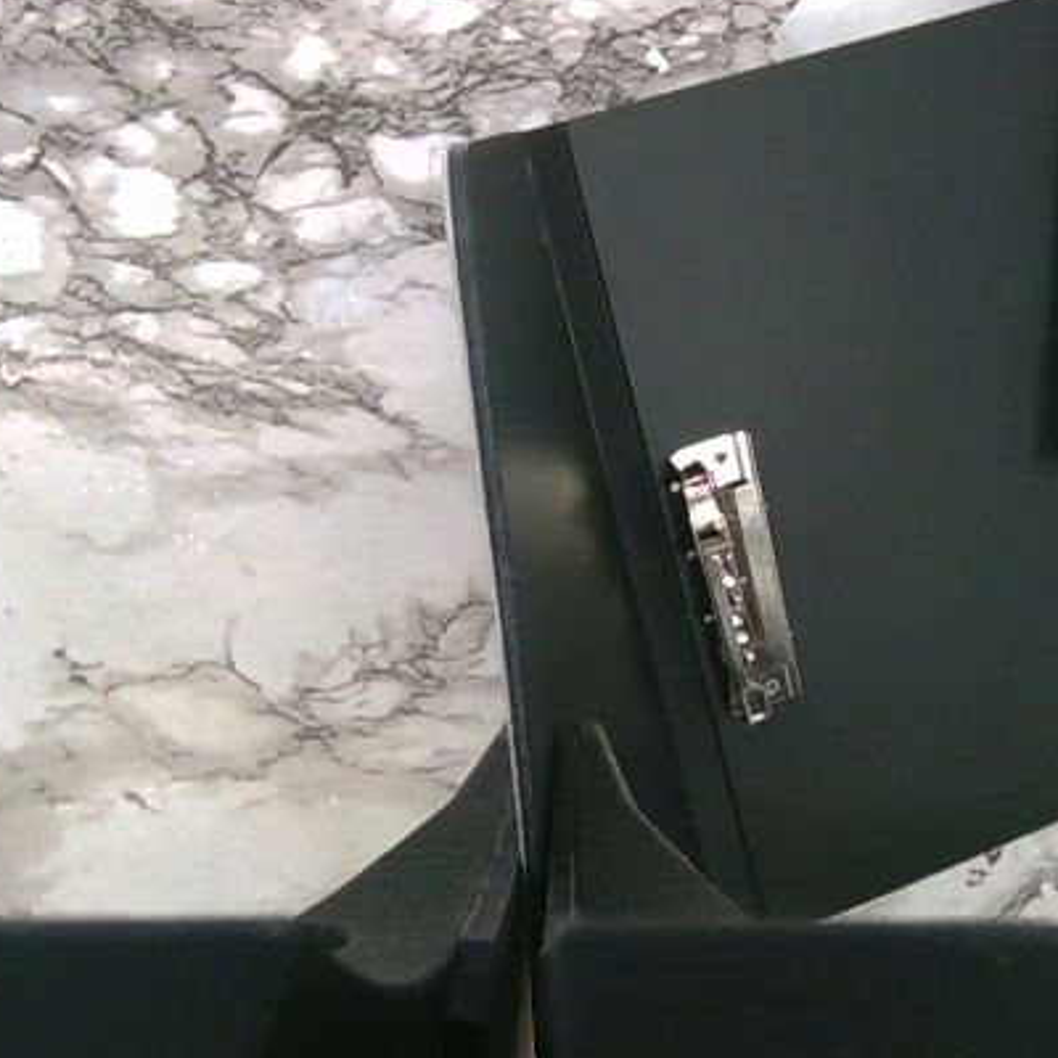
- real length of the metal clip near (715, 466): 9.7 cm
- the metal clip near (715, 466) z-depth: 34.2 cm
